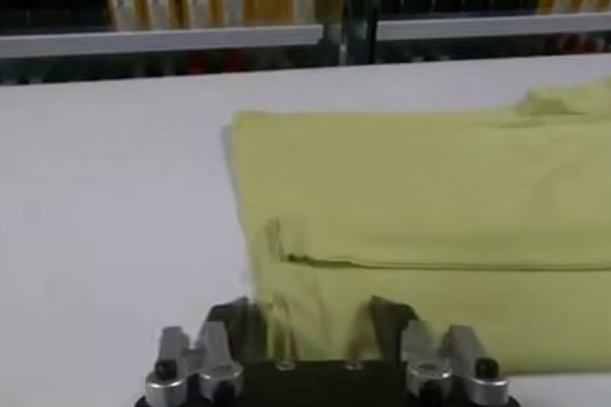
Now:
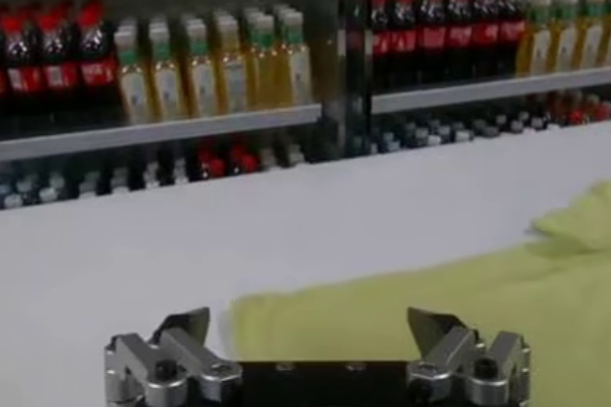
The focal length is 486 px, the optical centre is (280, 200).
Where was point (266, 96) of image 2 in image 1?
[265, 11]
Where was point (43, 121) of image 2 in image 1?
[20, 18]
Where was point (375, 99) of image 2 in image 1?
[381, 24]
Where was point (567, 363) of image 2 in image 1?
[562, 279]
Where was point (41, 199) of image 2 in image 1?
hidden
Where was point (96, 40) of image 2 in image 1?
out of view
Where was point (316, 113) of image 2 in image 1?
[317, 35]
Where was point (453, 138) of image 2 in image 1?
hidden
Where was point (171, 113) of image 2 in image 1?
[159, 22]
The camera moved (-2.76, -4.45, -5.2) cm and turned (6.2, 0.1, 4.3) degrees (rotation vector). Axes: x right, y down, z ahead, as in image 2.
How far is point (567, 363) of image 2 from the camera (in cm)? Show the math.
Same point in image 1: (562, 279)
Lens distortion: small
Without the rotation = (562, 279) rotated by (-6.2, -0.1, -4.3) degrees = (574, 312)
Shift in y = 312 - 363 = -51 px
Pixels from centre = 312 - 200 = 112 px
Depth = (focal length × move down - pixels from centre × move ahead) / shift = (486 × (-4.45) - 112 × (-5.2)) / (-51) = (-2162.7 - (-582.4)) / (-51) = -1580.3 / (-51) = 31.0 cm
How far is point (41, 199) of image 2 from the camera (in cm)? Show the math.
Same point in image 1: hidden, so can't triangulate
Depth ≈ 106.6 cm
